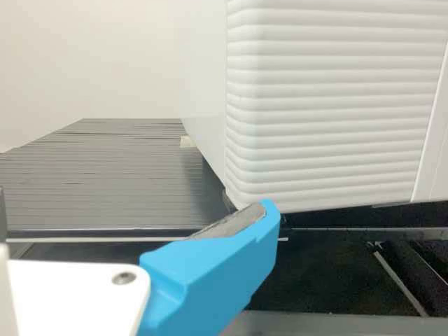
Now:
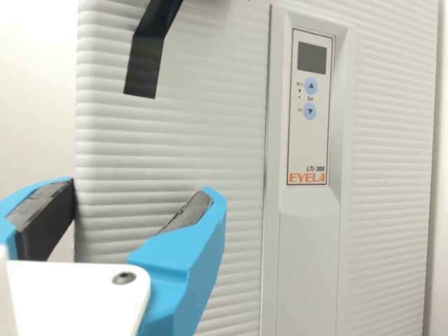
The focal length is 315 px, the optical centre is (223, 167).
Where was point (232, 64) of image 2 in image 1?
out of view
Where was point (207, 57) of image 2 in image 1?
out of view
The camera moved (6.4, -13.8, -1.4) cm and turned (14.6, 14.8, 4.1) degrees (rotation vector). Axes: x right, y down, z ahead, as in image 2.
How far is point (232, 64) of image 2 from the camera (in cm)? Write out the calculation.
Match in image 1: out of view, so can't triangulate
Depth by eye ≈ 13.1 cm
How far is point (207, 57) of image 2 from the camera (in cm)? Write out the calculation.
Match in image 1: out of view, so can't triangulate
Depth by eye ≈ 12.7 cm
